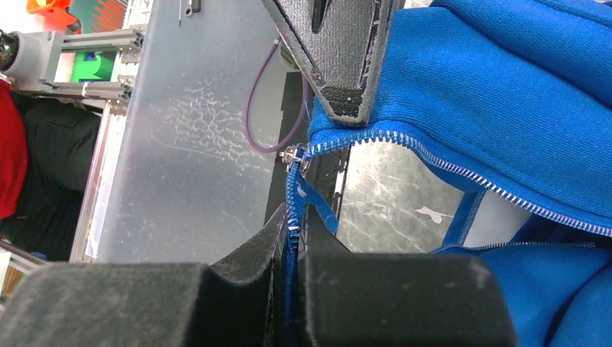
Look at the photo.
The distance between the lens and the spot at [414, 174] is 41.8 cm.
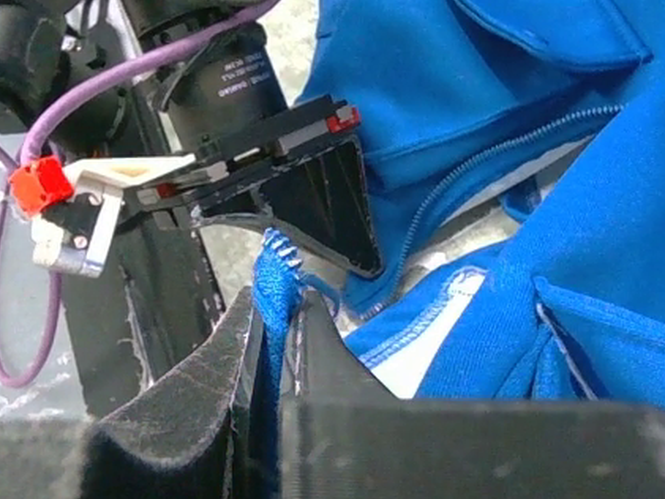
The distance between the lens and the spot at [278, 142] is 31.7 cm.
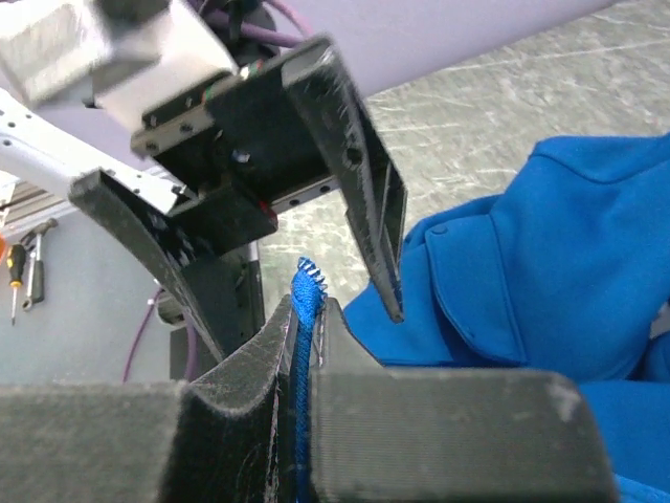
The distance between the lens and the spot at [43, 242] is 76.5 cm.
